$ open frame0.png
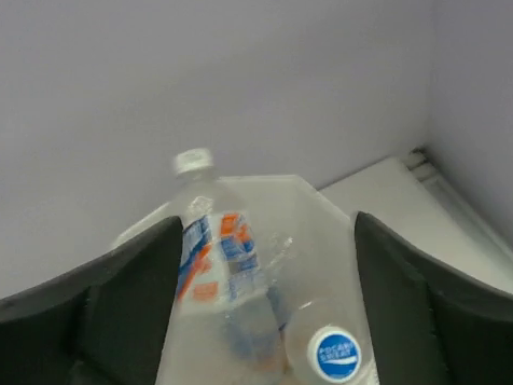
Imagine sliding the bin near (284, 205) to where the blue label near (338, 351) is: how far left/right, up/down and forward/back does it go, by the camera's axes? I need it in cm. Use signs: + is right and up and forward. [3.1, -7.6, -12.2]
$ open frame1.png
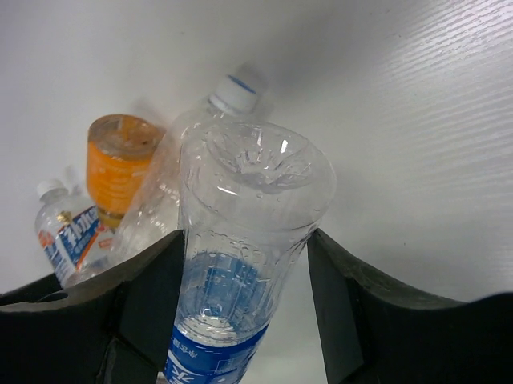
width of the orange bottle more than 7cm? No
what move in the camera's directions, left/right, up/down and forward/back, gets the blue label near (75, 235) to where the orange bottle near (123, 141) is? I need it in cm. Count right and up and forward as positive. [8.7, 9.0, -7.9]
